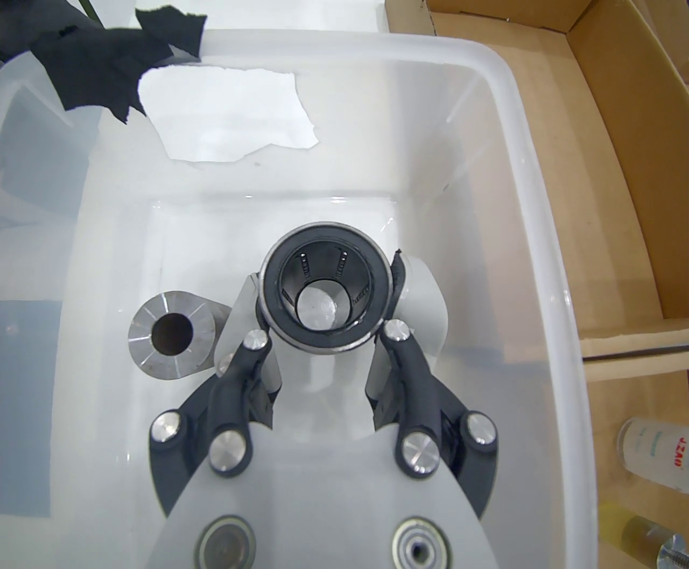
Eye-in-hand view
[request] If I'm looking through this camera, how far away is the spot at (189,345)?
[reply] 10.9 centimetres
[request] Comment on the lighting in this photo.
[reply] Bright and fairly even
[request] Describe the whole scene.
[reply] A two-fingered gripper reaches into a translucent plastic bin, with a hollow cylindrical part between its fingers and another metal cylinder with a hole nearby. Torn pieces of black and white material are at the top left of the bin. Outside it on the right are an open cardboard box and a couple of cylindrical items.
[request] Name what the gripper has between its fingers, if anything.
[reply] A hollow cylinder with a dark ring-shaped end
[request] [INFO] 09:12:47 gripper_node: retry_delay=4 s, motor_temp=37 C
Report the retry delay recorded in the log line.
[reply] The retry delay is 4 s.
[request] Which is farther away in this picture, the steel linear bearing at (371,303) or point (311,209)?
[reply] Point (311,209)
